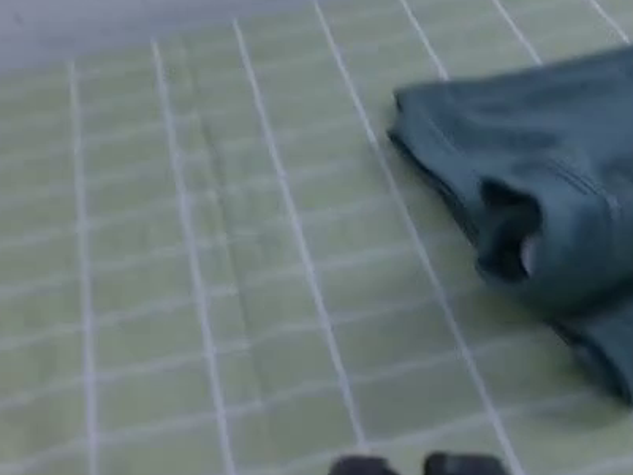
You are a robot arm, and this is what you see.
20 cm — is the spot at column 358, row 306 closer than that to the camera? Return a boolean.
false
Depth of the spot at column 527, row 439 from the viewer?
48.9 cm
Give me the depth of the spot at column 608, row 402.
49.7 cm
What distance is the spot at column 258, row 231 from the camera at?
62.8 cm
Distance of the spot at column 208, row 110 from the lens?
73.3 cm
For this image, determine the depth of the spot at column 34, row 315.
60.5 cm
